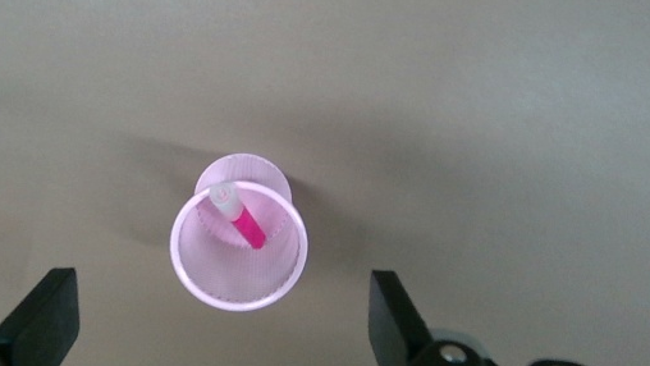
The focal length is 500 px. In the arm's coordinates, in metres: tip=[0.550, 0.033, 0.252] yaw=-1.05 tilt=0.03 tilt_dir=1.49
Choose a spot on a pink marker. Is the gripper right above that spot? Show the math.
Pink marker: at (221, 193)
Spot straight below the gripper: (250, 170)
Error right in the image ≈ -0.017 m
Error up in the image ≈ -0.001 m
Image right, in the arm's axes = (cos(yaw), sin(yaw)) = (cos(-1.05), sin(-1.05)) = (0.498, -0.867)
Image up, in the arm's axes = (-sin(yaw), cos(yaw)) = (0.867, 0.498)
Move = error right × image right + error up × image up = -0.017 × (0.498, -0.867) + (-0.001) × (0.867, 0.498) = (-0.009, 0.014) m
New position = tip + move = (0.550, 0.033) + (-0.009, 0.014) = (0.541, 0.047) m
Distance to move = √((-0.009)² + 0.014²) = 0.017 m
Lined up (within 0.02 m)? 0.017 < 0.02, so yes
